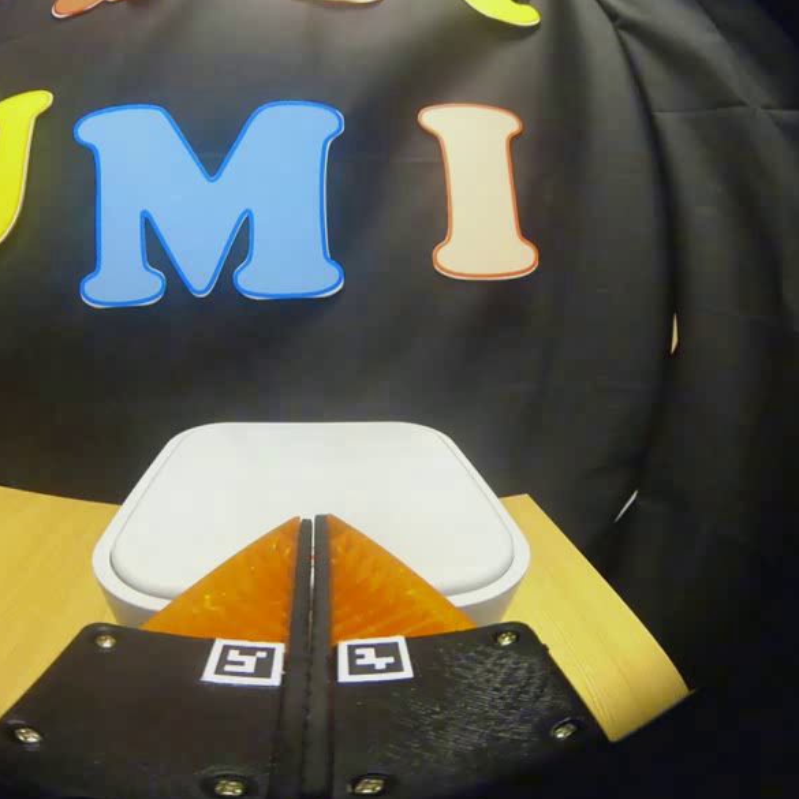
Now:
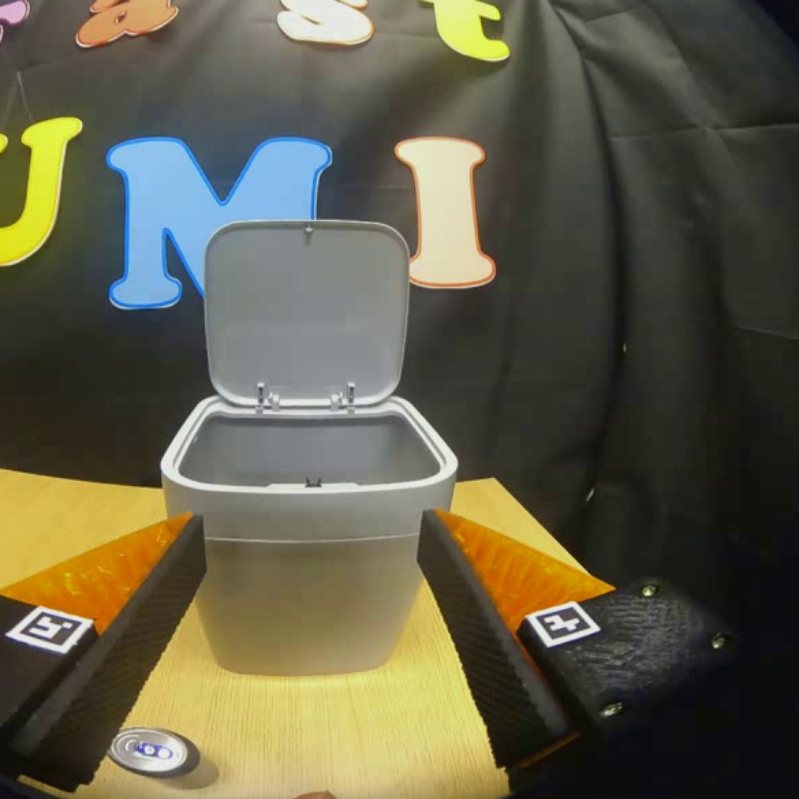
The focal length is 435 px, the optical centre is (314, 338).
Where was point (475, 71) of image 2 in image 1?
[504, 35]
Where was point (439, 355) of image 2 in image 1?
[472, 357]
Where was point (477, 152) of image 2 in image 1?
[513, 121]
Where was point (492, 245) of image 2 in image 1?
[533, 228]
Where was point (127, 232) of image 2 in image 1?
[99, 217]
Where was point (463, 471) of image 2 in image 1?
[497, 487]
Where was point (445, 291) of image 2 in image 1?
[480, 283]
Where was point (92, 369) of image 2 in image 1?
[67, 376]
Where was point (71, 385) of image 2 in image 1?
[46, 395]
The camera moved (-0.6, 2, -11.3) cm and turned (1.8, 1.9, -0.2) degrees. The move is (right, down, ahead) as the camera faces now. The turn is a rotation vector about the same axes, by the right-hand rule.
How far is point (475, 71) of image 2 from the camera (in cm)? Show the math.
Match in image 1: (504, 35)
Lens distortion: too large to triangulate
Estimated depth ≈ 63.7 cm
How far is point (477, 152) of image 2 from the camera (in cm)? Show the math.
Match in image 1: (513, 121)
Lens distortion: too large to triangulate
Estimated depth ≈ 65.7 cm
